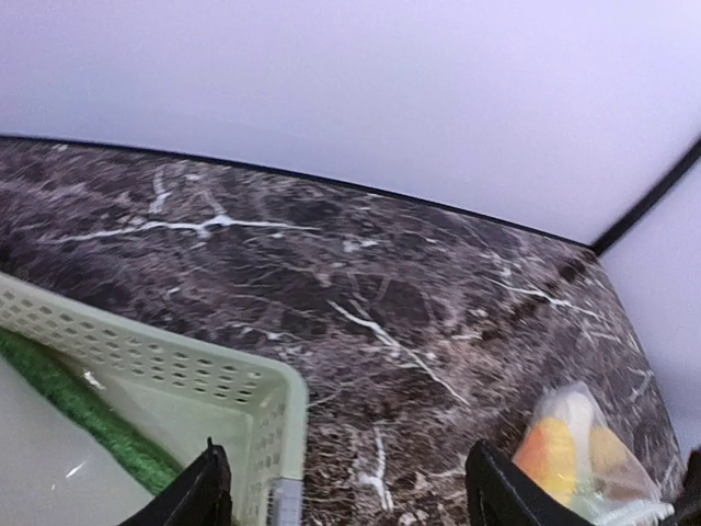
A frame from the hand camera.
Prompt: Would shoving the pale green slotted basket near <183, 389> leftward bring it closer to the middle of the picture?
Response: No.

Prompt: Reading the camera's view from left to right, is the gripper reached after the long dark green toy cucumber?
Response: Yes.

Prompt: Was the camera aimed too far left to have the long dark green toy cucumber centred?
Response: No.

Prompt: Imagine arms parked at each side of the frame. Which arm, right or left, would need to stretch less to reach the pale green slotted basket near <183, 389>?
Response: Left.

